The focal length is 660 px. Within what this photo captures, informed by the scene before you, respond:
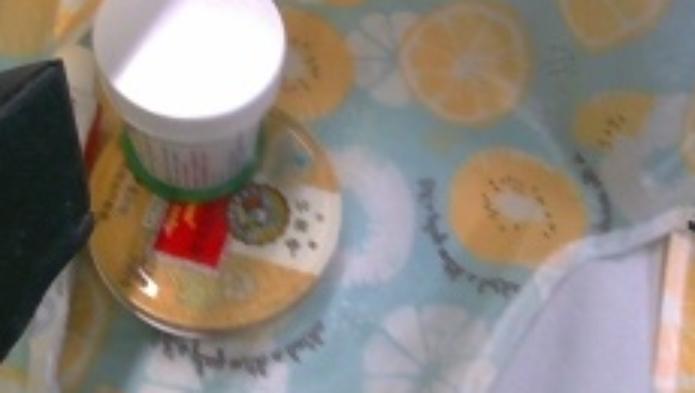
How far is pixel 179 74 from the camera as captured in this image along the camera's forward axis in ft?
0.441

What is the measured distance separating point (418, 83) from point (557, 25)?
0.168 feet

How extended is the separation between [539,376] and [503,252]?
3.9cm

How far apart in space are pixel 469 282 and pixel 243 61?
11.0cm

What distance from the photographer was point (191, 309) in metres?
0.170

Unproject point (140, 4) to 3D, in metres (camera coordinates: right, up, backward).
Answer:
(-0.045, 0.041, -0.138)

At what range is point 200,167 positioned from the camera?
163 millimetres

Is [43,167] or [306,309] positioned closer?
[43,167]

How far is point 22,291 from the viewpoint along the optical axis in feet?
0.249

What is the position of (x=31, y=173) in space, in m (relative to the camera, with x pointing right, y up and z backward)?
(-0.037, 0.003, -0.077)

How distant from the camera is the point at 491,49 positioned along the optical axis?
238 millimetres

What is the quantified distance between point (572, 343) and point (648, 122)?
0.073m

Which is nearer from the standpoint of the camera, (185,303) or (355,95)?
(185,303)

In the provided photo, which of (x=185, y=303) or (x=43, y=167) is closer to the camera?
(x=43, y=167)

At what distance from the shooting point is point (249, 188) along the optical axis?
0.185 metres

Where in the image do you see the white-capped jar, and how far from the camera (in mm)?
[191,86], 134 mm

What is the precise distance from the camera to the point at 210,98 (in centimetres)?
13.4

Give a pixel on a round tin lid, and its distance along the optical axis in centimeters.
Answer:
(216, 249), 17.7 centimeters

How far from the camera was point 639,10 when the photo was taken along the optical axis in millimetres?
191
